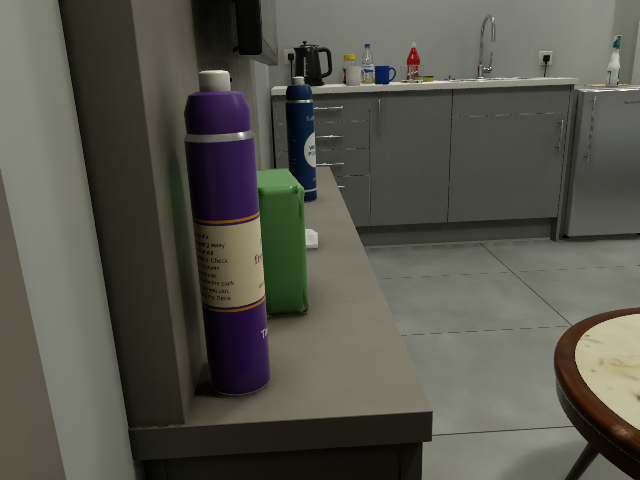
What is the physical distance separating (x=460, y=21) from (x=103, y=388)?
3409 millimetres

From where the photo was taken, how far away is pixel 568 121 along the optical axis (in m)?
2.899

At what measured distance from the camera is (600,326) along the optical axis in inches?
42.62

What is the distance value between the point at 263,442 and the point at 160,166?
8.50 inches

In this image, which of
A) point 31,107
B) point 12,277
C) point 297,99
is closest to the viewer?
point 12,277

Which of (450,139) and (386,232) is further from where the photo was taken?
(386,232)

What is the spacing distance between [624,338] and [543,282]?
1579mm

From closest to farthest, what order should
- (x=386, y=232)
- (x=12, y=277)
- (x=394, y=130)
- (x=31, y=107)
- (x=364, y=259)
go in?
(x=12, y=277)
(x=31, y=107)
(x=364, y=259)
(x=394, y=130)
(x=386, y=232)

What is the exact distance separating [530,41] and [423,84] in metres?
1.057

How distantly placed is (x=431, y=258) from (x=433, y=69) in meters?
1.250

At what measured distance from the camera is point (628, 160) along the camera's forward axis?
9.679 feet

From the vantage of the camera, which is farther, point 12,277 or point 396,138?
point 396,138

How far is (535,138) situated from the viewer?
2917mm

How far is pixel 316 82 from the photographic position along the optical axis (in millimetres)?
2983

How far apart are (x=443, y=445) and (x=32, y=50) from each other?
1443 mm

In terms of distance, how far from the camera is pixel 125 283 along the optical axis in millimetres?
363

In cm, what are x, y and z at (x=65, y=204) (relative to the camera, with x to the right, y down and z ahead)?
(-14.6, -2.0, 30.7)

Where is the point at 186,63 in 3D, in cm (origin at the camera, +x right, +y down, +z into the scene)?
(-11.6, -15.4, 46.9)

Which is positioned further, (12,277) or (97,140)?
(97,140)

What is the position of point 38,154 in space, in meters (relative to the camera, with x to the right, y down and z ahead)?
(-0.146, -0.044, 0.278)

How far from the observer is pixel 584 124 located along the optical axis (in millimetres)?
2878

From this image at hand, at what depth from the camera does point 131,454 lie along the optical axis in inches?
15.79

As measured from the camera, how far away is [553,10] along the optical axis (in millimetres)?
3290
